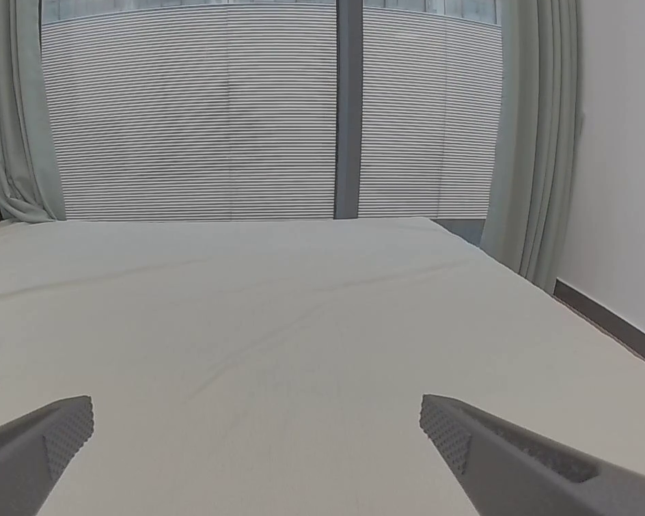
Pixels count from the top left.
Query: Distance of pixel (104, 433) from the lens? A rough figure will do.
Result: About 0.40 m.
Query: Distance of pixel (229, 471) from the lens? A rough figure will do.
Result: About 0.39 m.
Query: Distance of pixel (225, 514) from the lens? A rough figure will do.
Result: About 0.33 m.
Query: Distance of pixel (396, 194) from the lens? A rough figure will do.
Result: About 1.57 m.
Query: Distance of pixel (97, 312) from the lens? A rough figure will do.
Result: About 0.66 m.
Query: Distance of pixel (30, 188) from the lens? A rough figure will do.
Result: About 1.17 m.
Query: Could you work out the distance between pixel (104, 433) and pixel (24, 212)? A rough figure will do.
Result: About 1.31 m.
